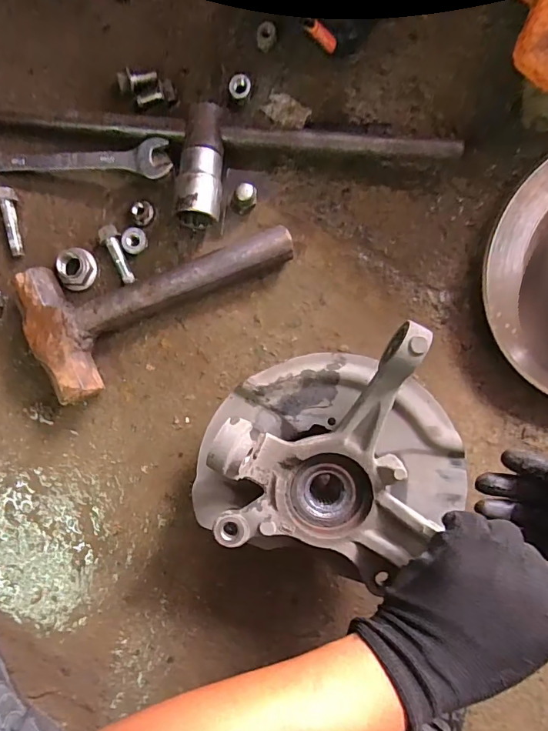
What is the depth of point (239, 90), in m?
0.396
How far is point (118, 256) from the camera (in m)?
0.422
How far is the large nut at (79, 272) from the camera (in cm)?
43.1
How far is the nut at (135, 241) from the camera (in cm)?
42.8
